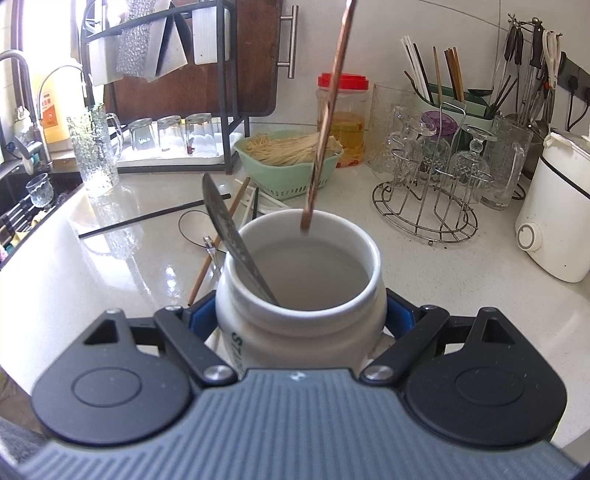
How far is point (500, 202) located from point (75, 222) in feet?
2.329

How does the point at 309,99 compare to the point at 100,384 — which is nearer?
the point at 100,384

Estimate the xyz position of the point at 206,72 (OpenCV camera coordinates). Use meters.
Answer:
(-0.174, -0.293, 0.437)

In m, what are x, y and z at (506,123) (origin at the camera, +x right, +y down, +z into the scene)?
(0.333, -0.167, 0.320)

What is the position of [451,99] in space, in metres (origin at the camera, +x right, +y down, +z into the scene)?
(0.288, -0.241, 0.415)

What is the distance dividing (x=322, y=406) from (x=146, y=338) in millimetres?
65

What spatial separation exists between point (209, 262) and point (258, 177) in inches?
5.63

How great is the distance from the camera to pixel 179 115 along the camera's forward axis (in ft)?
1.551

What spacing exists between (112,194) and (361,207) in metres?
0.417

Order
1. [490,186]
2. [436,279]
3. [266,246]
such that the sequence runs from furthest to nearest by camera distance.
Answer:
[490,186], [436,279], [266,246]

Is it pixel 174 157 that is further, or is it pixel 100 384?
pixel 174 157

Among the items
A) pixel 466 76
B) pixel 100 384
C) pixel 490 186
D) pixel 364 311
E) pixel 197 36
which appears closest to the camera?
pixel 100 384

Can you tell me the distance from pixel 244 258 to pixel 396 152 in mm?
323

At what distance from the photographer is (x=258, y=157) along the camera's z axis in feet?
1.281

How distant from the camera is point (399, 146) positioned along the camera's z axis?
35.2 centimetres

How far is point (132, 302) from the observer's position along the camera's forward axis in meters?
0.229

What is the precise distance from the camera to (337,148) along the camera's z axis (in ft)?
1.204

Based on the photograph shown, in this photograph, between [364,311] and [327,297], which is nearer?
[364,311]

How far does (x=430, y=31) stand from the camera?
392 millimetres

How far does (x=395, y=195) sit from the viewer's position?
404 mm

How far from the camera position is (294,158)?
1.133ft

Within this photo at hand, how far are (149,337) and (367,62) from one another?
0.556 metres

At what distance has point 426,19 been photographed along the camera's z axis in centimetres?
37.9
